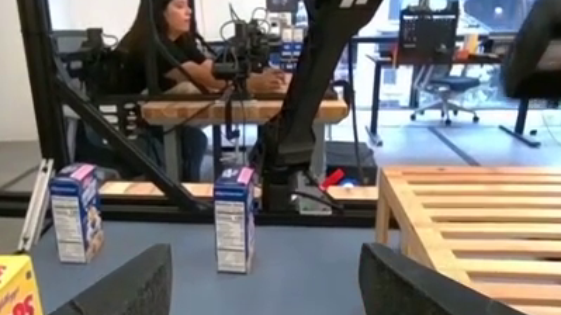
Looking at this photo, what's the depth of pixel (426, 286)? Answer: 3.2 in.
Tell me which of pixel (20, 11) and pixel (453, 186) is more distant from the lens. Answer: Pixel (20, 11).
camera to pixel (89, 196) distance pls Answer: 22.9 in.
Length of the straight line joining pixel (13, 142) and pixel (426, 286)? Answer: 157.2 in.
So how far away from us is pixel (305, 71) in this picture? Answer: 22.9 in.
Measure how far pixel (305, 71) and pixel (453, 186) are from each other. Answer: 9.7 in.
